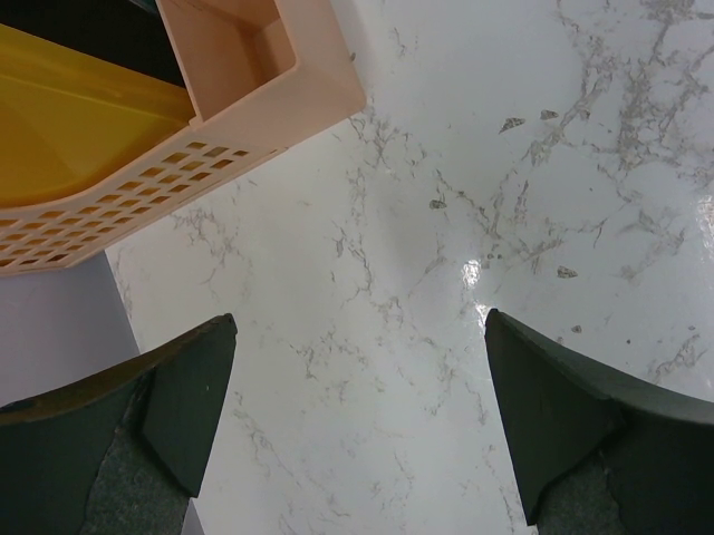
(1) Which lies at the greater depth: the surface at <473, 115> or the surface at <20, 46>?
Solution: Probably the surface at <473, 115>.
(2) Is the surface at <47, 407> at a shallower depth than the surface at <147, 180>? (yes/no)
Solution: Yes.
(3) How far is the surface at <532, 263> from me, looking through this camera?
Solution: Approximately 25.8 centimetres.
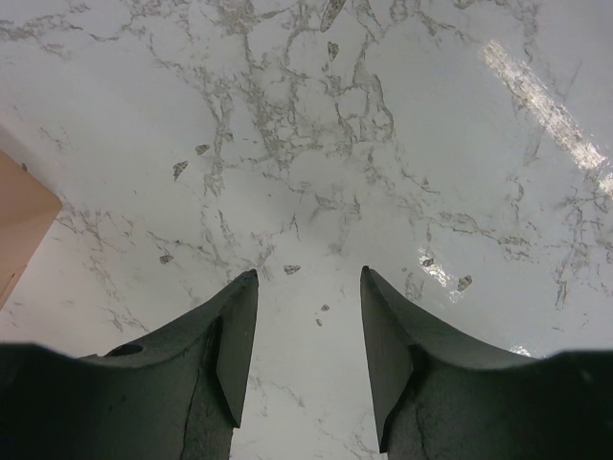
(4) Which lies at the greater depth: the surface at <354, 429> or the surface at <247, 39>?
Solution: Probably the surface at <354, 429>.
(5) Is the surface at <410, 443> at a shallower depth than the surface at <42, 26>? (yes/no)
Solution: Yes.
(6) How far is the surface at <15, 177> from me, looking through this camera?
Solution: Approximately 23.7 centimetres.
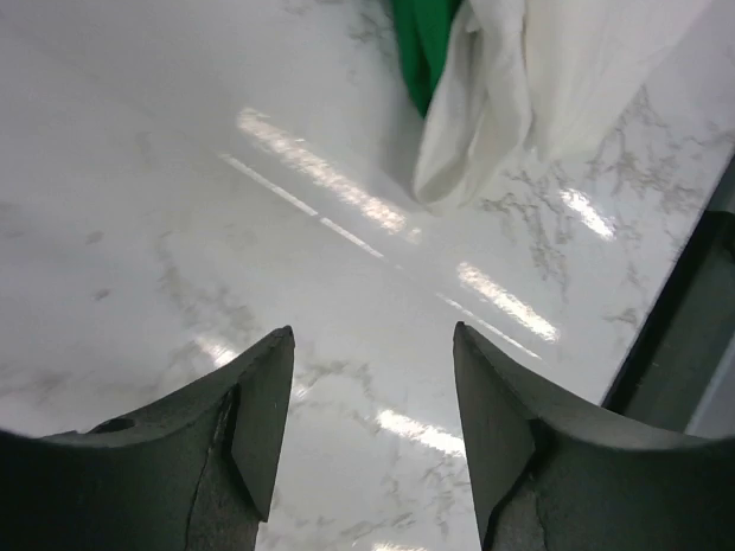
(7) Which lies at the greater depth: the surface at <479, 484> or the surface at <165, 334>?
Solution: Probably the surface at <165, 334>.
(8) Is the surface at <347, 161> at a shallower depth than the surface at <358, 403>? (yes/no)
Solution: Yes.
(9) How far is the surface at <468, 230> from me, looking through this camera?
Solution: Approximately 26.6 centimetres.
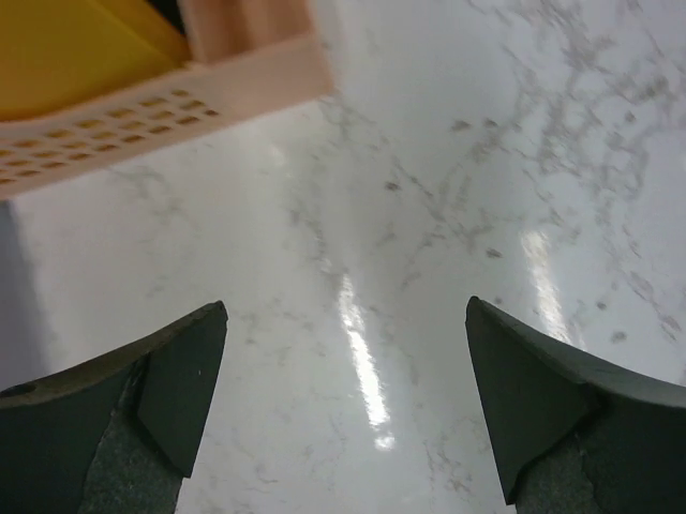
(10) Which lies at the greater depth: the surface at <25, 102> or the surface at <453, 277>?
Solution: Probably the surface at <453, 277>.
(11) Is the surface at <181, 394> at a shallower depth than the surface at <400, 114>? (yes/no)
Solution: Yes.
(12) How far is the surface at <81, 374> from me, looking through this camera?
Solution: Approximately 8.3 centimetres.
